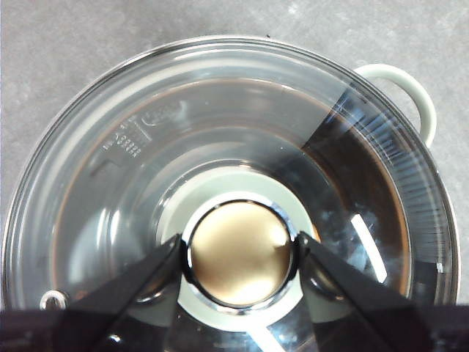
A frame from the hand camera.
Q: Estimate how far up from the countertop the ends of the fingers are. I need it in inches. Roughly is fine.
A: approx. 7 inches
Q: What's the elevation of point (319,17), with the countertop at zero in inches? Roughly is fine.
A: approx. 0 inches
